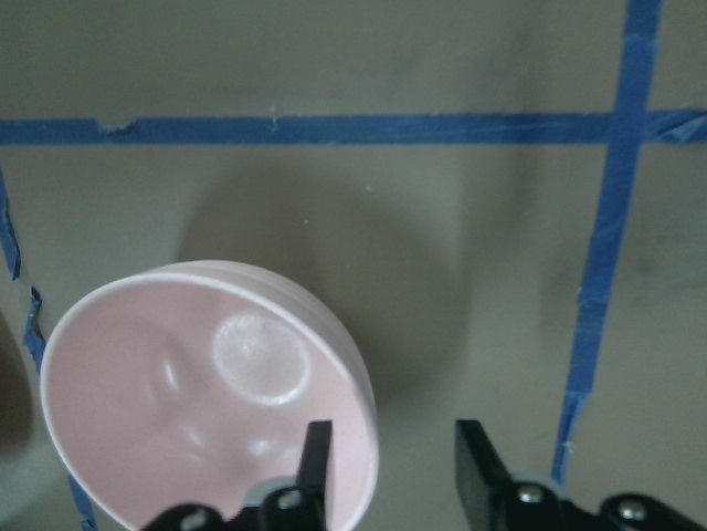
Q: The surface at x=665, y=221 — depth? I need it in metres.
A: 0.173 metres
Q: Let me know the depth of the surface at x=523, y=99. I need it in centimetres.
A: 16.7 centimetres
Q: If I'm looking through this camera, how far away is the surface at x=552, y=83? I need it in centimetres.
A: 16.4 centimetres
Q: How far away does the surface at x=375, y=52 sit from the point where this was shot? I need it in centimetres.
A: 17.0 centimetres
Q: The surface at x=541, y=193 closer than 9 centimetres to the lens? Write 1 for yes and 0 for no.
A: 0
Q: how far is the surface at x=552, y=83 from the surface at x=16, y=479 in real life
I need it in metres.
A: 0.329 metres
